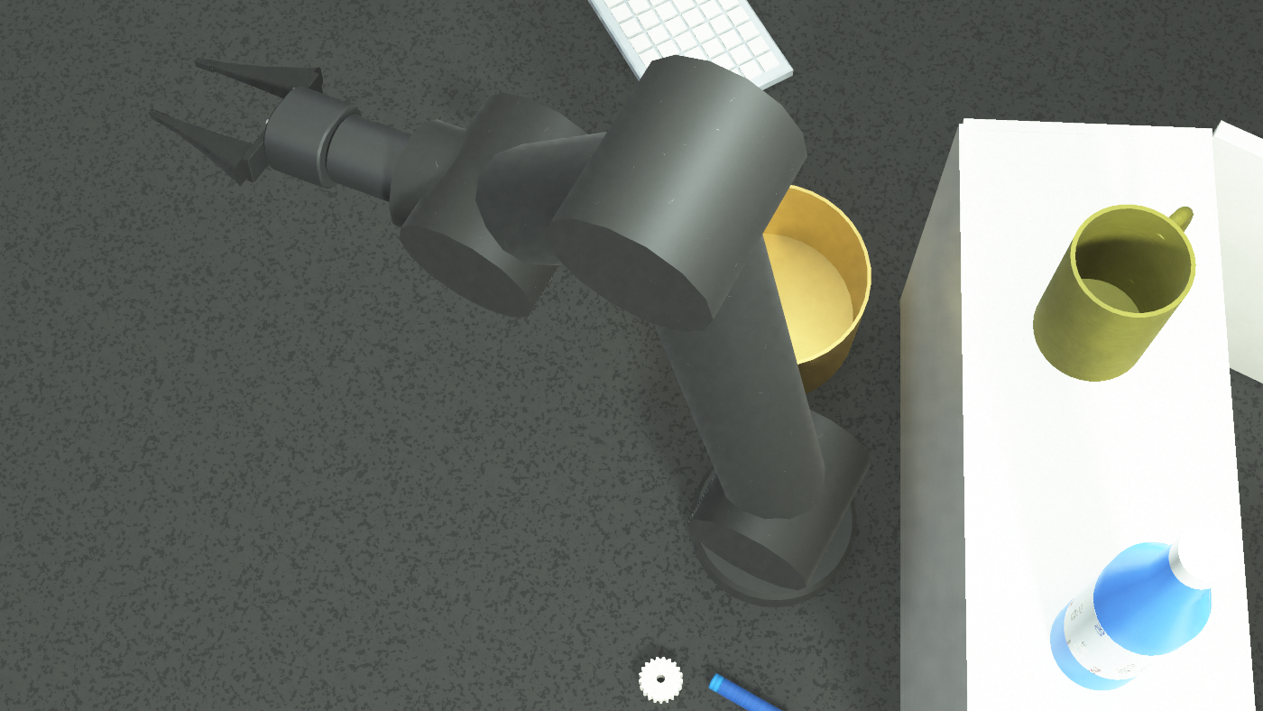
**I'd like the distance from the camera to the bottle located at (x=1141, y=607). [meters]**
0.90 m.

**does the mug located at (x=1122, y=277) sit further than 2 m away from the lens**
No.

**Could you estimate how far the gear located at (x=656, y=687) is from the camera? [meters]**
1.36 m.

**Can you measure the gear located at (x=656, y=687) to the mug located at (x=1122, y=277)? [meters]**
0.51 m.

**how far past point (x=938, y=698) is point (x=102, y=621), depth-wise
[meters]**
0.24 m.

